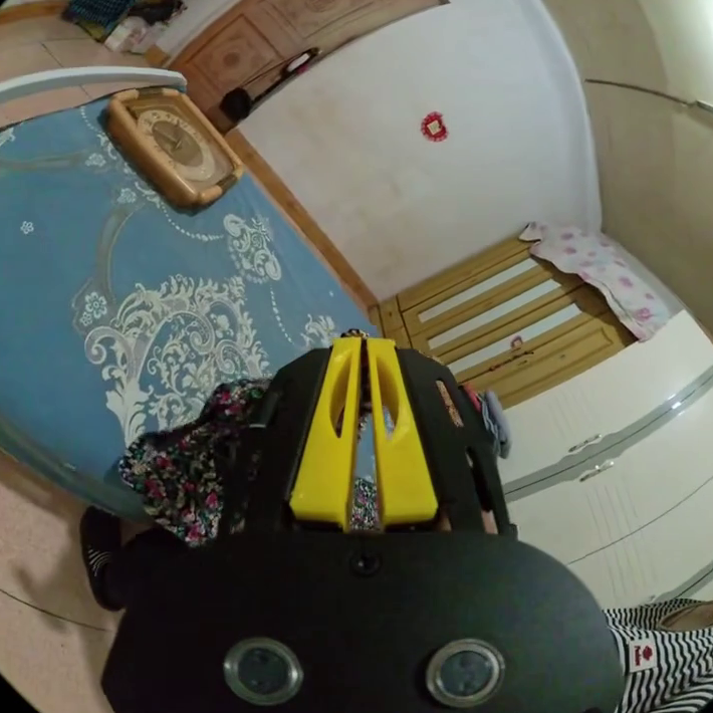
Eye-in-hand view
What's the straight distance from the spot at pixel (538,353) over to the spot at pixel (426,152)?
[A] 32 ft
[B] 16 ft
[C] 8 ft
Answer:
C
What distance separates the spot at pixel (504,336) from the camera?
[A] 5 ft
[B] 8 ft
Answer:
B
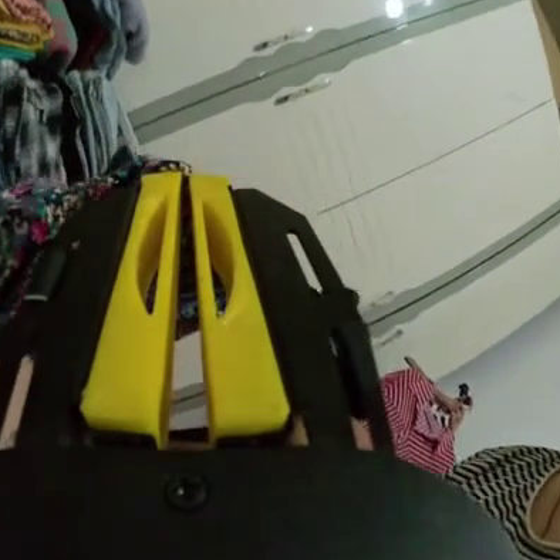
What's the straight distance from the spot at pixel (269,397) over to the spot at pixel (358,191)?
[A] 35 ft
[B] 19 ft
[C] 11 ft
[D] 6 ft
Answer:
D
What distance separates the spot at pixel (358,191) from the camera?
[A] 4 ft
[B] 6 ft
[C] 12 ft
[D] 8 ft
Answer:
B
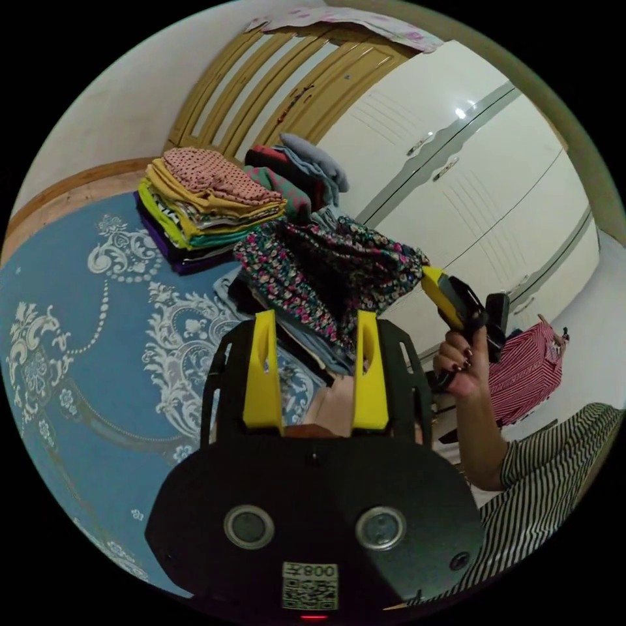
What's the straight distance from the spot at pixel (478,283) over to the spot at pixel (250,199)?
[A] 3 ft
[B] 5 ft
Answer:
B
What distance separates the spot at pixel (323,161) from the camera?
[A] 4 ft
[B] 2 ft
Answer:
B
